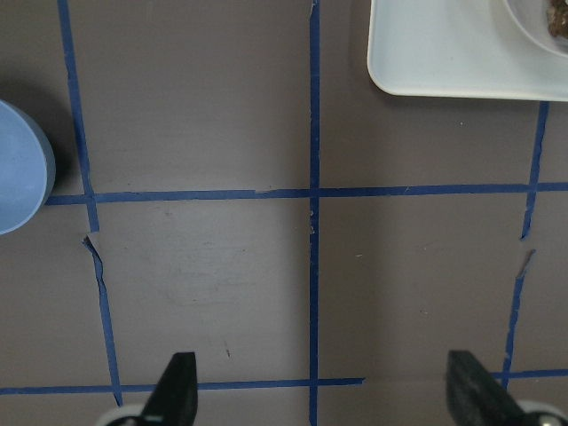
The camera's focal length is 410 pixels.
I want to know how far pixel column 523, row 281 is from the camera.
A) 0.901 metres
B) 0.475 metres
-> B
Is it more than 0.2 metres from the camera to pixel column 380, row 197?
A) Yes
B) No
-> A
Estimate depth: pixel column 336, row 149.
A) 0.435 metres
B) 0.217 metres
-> A
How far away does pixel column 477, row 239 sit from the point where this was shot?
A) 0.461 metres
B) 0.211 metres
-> A
